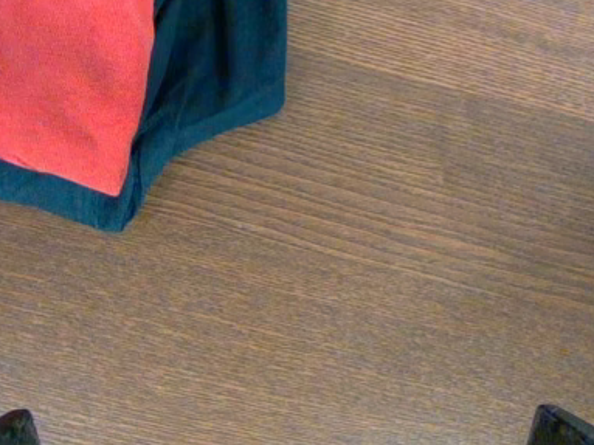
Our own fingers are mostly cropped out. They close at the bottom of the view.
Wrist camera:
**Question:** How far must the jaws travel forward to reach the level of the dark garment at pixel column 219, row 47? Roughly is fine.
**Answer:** 20 centimeters

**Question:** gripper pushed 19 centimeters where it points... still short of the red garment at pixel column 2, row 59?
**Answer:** no

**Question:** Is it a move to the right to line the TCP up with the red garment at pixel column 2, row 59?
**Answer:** no

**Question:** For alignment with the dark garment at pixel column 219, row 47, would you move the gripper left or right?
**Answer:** left

